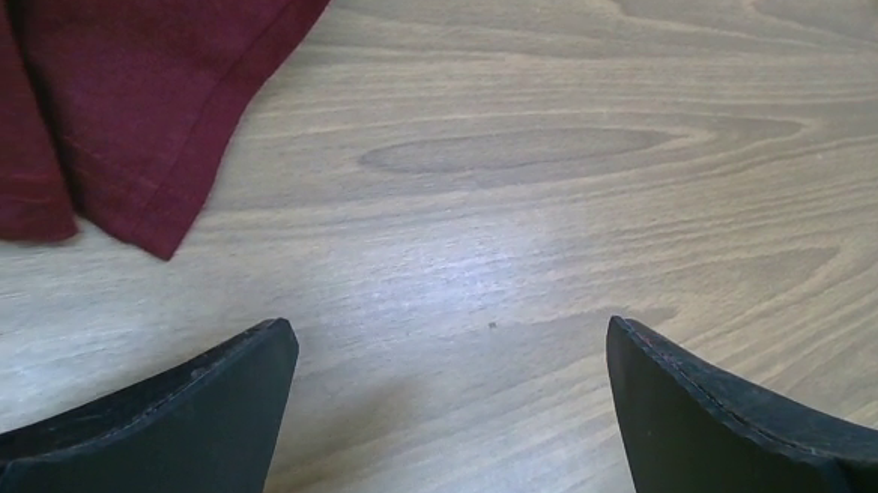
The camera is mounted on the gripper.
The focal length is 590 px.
> Quick one: fingertip distance to the cloth at (157, 8) in inches? Round it.
4
